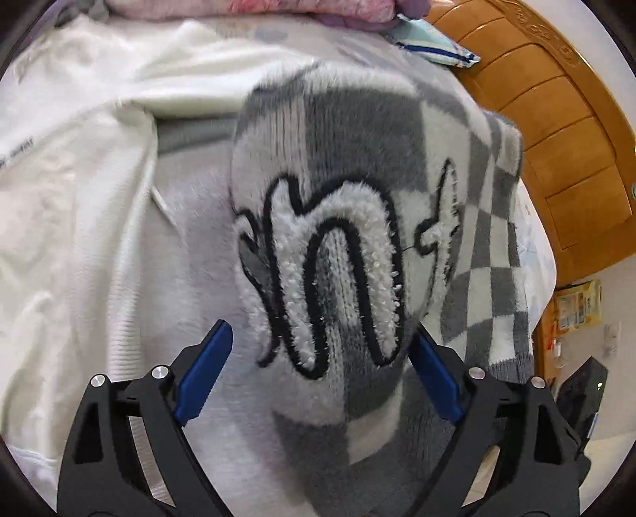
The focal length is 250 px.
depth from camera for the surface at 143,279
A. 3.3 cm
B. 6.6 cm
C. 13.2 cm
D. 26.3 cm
C. 13.2 cm
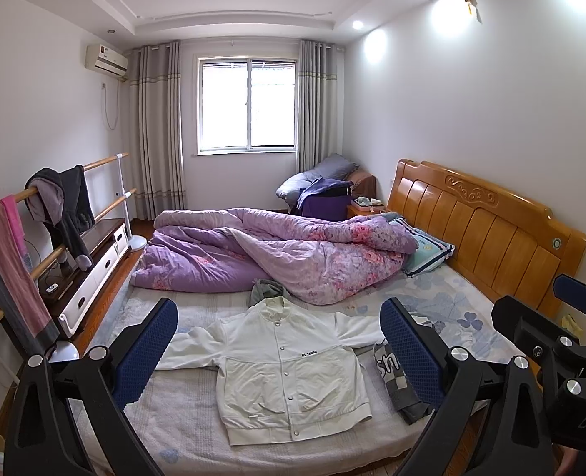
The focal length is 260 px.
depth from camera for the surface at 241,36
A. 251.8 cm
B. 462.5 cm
A. 251.8 cm
